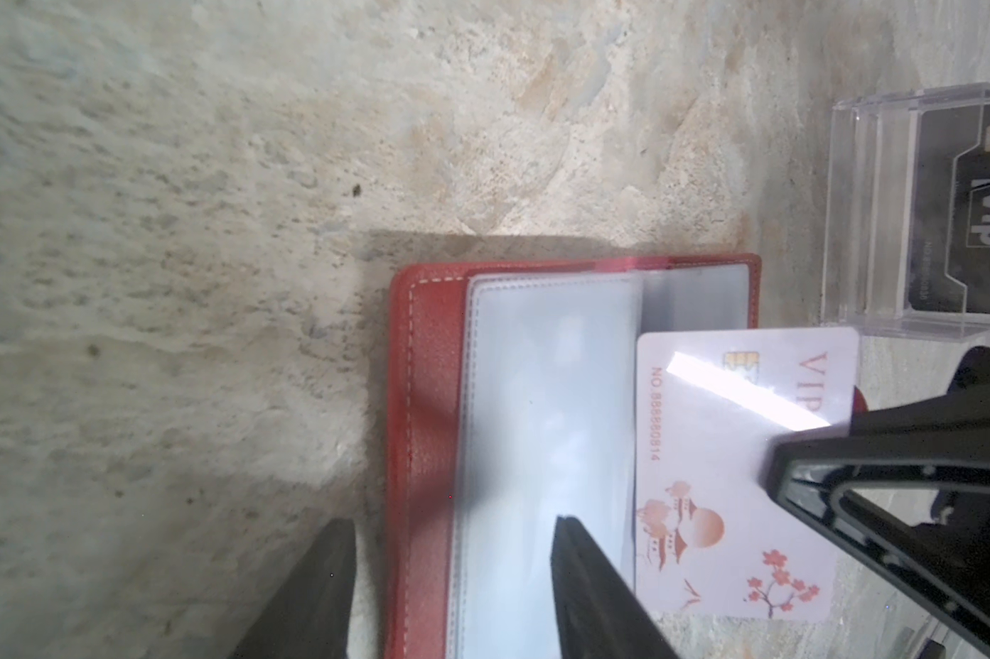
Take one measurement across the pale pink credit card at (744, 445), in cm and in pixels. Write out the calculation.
Actual size ~ 8.8 cm
Edges: (739, 616), (748, 330)
Size in pixels = sqrt((748 - 739)**2 + (616 - 330)**2) = 286 px
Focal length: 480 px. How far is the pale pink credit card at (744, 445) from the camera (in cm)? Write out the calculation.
Depth = focal length * actual size / size in pixels = 480 * 8.8 / 286 = 14.8 cm
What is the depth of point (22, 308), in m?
0.07
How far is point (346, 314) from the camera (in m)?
0.09
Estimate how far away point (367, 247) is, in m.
0.09
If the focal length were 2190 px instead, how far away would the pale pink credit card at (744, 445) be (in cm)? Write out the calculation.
Depth = focal length * actual size / size in pixels = 2190 * 8.8 / 286 = 67.4 cm
